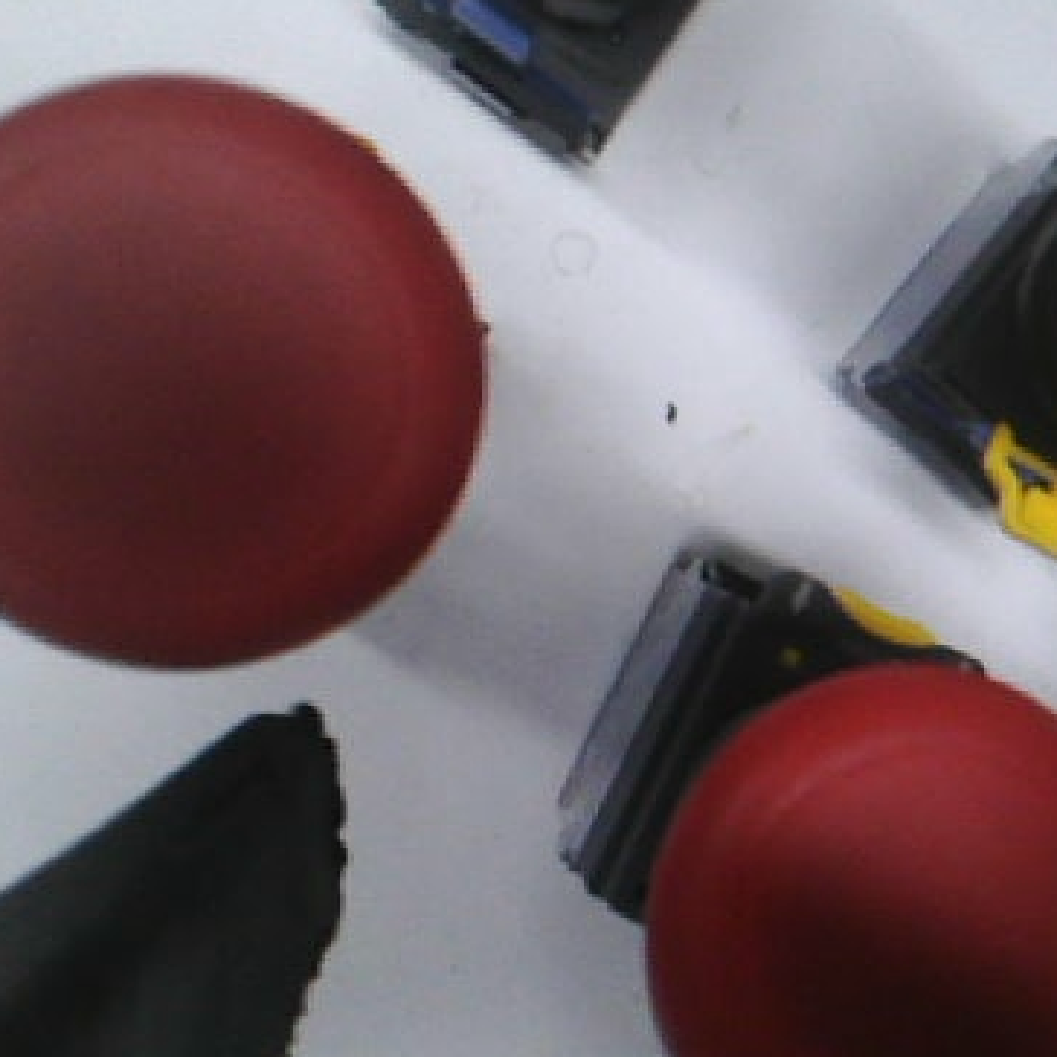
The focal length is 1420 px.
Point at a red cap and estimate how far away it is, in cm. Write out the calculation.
Position in the image: (175, 373)
Endpoints: (172, 79), (172, 663)
Span in the image = 663 − 79 = 584 px
Actual span ≈ 3.8 cm
Depth = focal length × actual span / span in the image = 1420 × 3.8 / 584 = 9.2 cm
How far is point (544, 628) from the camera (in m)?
0.171
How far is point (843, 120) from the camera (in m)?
0.176
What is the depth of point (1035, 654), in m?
0.183
